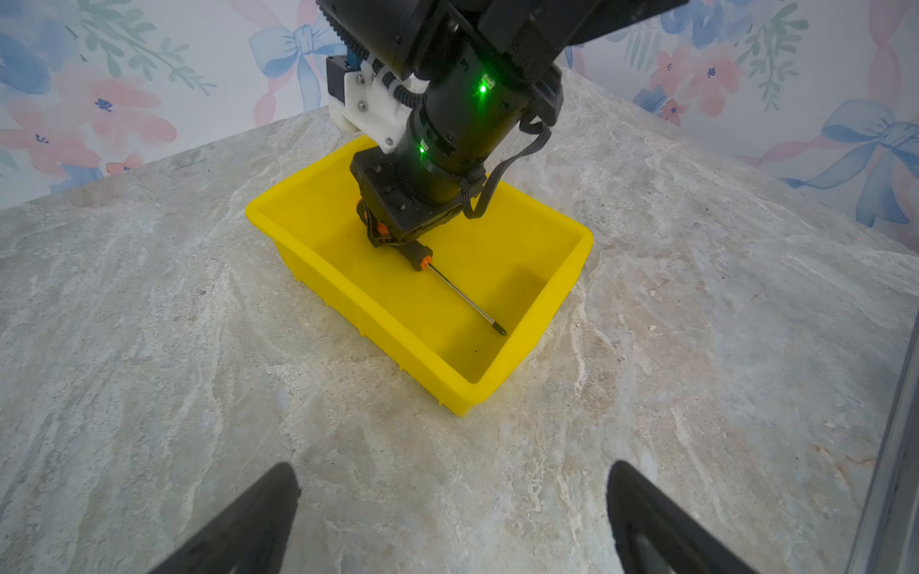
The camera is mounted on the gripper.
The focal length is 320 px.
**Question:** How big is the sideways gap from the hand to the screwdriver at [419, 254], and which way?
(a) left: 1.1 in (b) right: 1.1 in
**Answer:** (a) left: 1.1 in

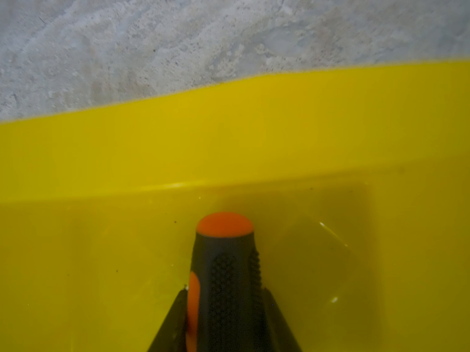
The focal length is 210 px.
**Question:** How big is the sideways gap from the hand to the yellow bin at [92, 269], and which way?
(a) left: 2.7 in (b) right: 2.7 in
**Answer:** (a) left: 2.7 in

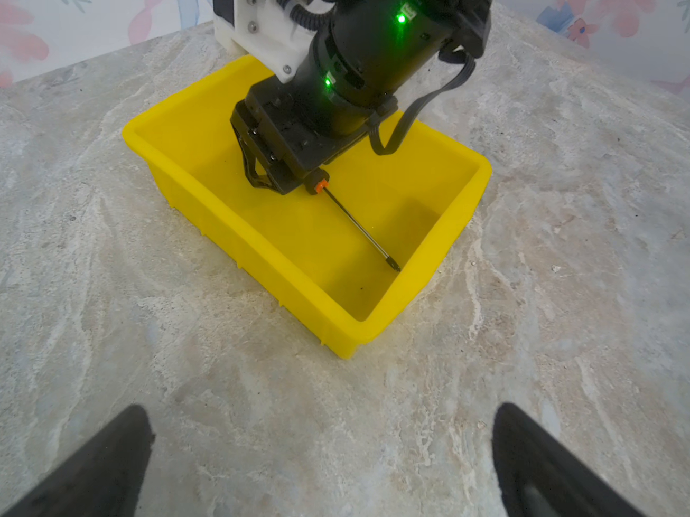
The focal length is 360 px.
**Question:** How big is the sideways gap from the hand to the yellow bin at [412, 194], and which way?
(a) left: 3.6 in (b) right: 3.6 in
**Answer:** (b) right: 3.6 in

